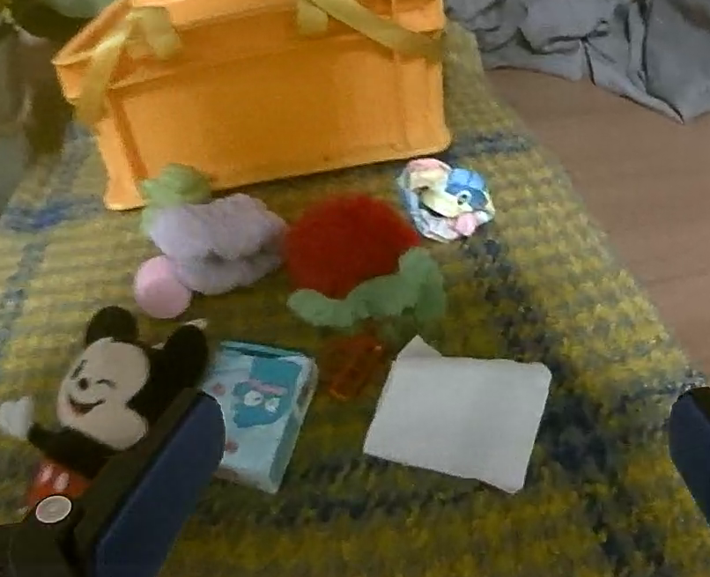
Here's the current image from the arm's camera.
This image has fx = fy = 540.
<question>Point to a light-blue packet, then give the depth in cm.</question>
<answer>(262, 411), 25 cm</answer>
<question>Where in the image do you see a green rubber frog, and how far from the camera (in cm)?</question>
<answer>no green rubber frog in this image</answer>
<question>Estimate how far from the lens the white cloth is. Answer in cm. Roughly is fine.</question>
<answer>about 24 cm</answer>
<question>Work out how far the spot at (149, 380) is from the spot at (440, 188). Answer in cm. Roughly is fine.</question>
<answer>about 21 cm</answer>
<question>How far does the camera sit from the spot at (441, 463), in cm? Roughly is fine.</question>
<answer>about 24 cm</answer>
